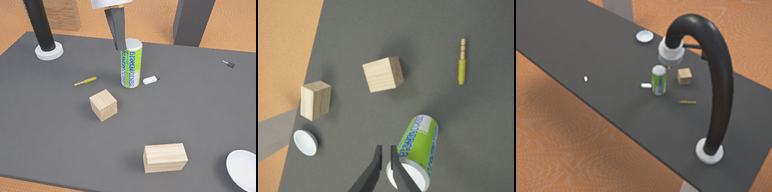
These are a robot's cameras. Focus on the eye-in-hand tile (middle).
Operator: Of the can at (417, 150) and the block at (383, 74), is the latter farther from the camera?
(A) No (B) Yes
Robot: B
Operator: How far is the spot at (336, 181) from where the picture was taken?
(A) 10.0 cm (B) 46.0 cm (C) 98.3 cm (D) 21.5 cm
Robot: B
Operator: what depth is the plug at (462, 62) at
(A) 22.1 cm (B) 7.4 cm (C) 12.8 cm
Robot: A
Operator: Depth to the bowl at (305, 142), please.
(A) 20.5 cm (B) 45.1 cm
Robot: B
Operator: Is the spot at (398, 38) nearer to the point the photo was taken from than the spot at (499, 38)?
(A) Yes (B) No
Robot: B
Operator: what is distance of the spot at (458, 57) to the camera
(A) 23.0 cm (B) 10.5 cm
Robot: A
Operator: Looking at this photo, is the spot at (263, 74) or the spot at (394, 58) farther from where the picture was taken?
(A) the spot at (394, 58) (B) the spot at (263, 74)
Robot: B
